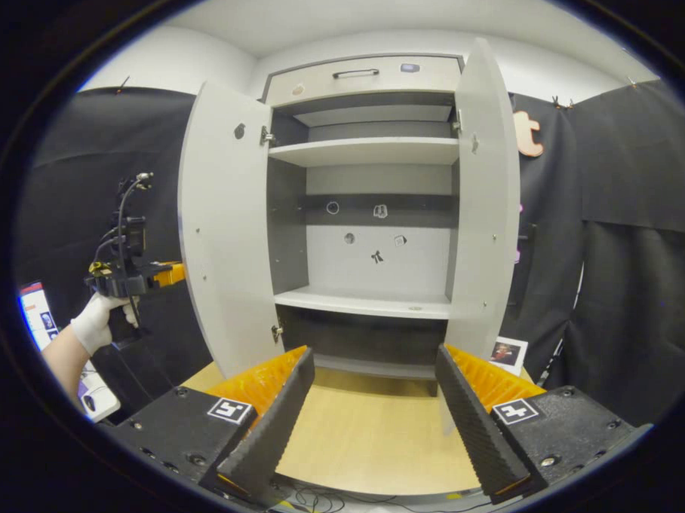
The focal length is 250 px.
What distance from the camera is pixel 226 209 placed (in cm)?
33.4

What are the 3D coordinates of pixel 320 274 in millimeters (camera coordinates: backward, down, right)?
(-633, 54, -57)

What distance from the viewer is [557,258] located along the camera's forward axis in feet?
1.795

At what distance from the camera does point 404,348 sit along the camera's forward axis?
51.2cm

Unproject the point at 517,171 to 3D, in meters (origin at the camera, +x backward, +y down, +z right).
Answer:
(-0.145, -0.080, 0.138)

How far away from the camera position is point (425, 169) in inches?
19.11

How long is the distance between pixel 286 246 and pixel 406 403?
0.487 m

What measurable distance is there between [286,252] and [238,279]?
16.5 centimetres

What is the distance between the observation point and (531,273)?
0.589m

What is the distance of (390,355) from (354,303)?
17.7 centimetres

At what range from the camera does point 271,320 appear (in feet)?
1.517

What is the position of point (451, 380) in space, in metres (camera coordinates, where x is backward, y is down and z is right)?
(-0.100, 0.074, 0.054)

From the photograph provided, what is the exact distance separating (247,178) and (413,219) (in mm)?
376

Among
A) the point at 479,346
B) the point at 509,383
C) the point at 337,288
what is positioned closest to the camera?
the point at 509,383

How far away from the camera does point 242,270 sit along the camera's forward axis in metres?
0.383

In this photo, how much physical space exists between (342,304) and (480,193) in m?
0.333

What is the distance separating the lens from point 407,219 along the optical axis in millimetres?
542

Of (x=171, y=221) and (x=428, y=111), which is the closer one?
(x=428, y=111)

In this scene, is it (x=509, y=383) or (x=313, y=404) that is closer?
(x=509, y=383)

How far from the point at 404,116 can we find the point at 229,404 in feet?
1.839

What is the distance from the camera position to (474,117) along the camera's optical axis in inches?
8.21

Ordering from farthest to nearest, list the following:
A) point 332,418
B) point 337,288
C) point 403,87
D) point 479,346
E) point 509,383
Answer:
point 337,288
point 332,418
point 403,87
point 479,346
point 509,383
